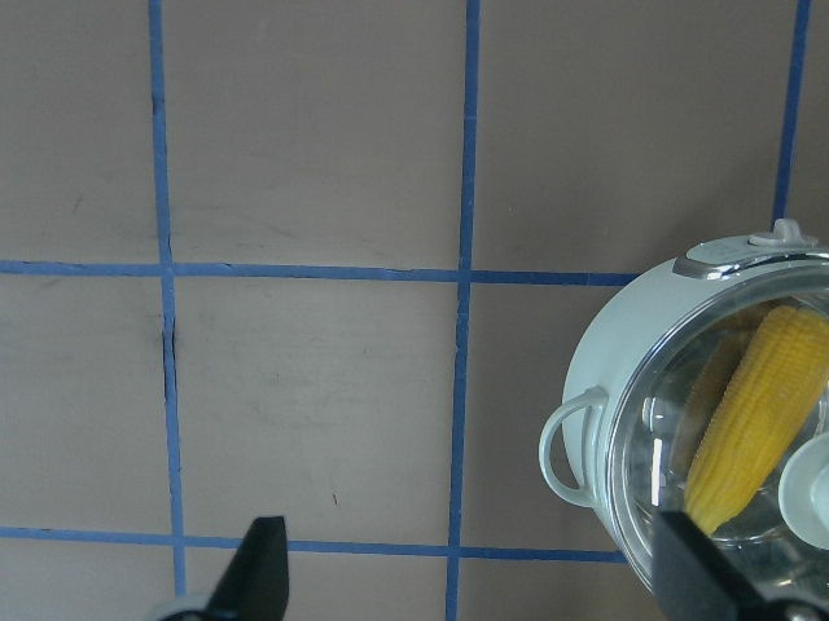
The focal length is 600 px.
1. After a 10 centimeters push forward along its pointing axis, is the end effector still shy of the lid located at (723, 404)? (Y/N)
Y.
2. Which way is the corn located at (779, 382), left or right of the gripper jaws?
Right.
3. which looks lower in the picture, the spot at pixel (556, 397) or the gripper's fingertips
The gripper's fingertips.
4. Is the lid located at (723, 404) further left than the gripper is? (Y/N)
N.
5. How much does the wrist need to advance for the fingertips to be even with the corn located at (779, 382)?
About 22.7 centimeters.
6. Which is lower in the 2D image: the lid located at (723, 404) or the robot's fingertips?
The robot's fingertips.
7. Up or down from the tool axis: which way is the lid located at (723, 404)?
Down.
